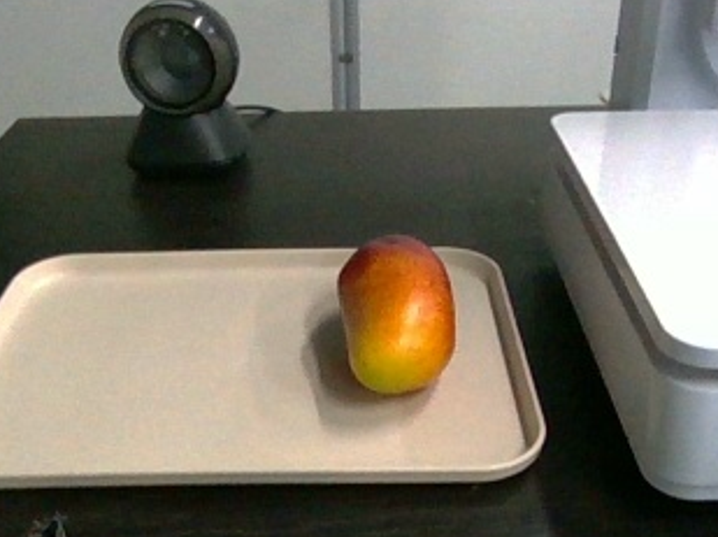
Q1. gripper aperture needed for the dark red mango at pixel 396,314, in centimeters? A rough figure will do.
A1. Something like 6 cm.

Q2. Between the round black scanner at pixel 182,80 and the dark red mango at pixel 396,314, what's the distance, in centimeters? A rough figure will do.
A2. 36 cm or so.

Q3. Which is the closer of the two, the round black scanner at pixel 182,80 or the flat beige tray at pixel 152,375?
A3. The flat beige tray.

